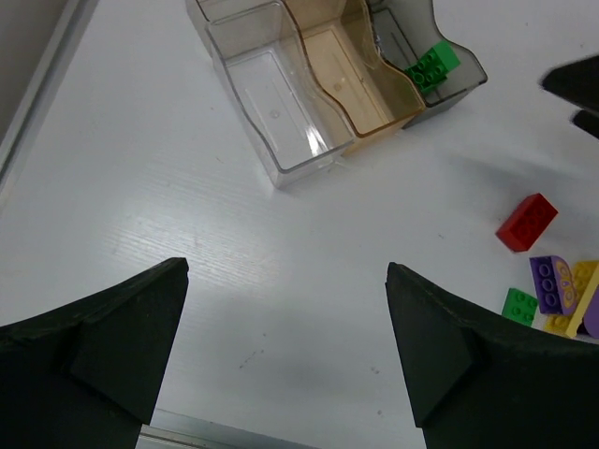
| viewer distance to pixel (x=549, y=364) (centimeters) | 5 |
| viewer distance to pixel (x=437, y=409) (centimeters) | 9 |
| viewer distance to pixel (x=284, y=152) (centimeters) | 39 |
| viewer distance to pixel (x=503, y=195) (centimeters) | 42 |
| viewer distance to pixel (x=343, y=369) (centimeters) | 37 |
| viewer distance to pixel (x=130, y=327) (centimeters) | 10 |
